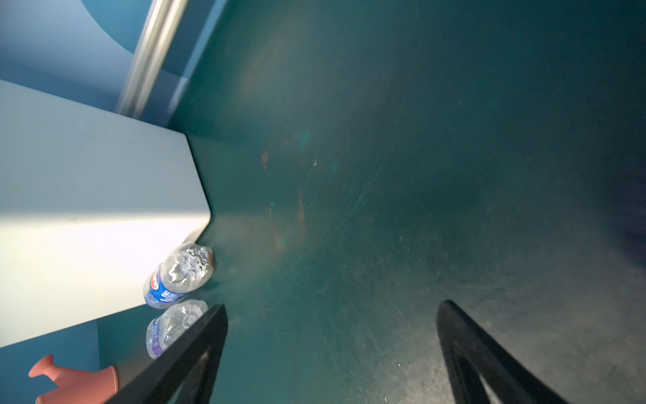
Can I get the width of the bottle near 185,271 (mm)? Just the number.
53
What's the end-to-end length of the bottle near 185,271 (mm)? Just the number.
114
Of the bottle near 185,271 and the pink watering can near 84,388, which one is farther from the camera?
pink watering can
